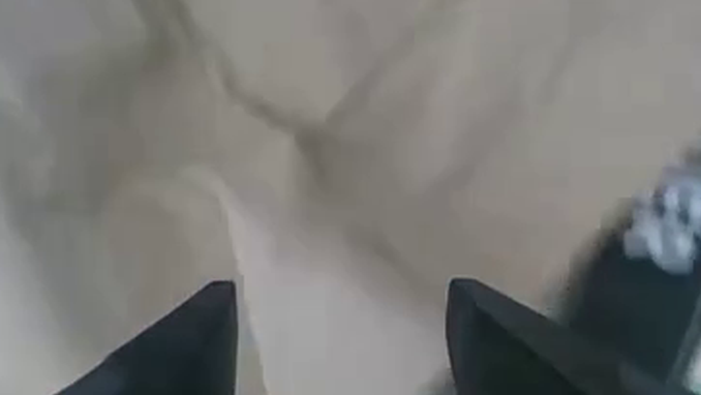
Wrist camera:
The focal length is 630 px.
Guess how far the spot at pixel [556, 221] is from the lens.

24.6 cm

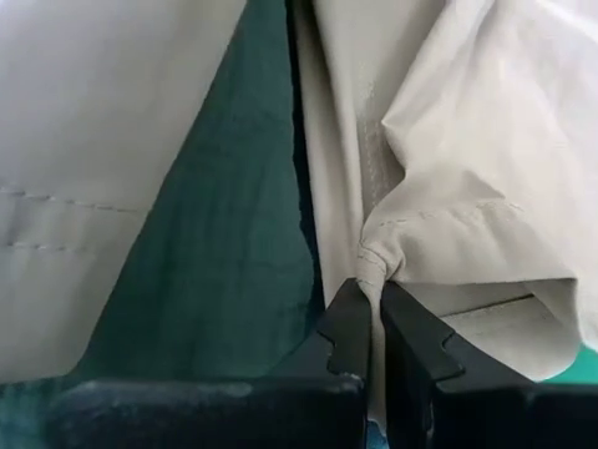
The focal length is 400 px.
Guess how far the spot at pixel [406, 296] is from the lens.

9.2 cm

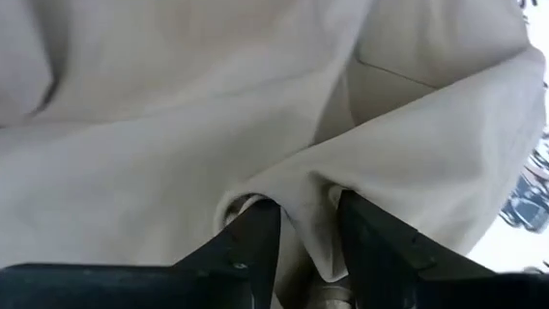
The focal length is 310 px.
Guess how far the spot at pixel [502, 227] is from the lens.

27.3 cm

